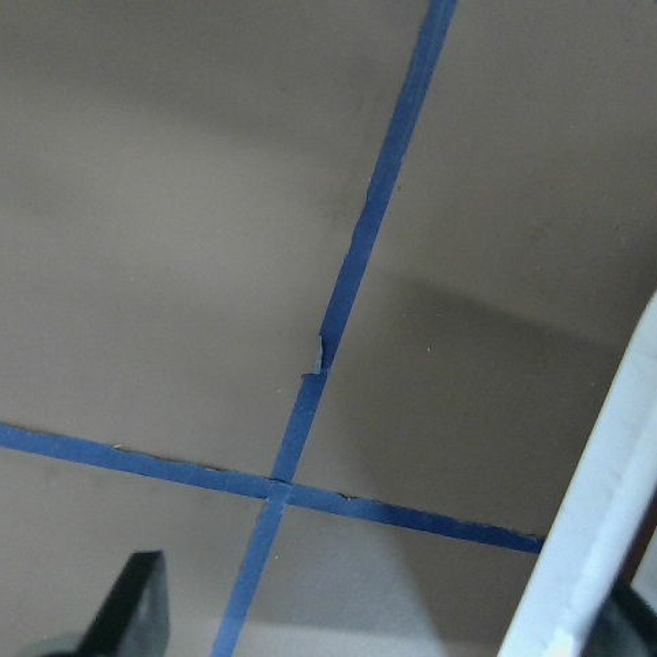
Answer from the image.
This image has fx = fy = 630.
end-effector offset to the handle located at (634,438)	0.07 m to the right, 0.03 m up, 0.00 m forward
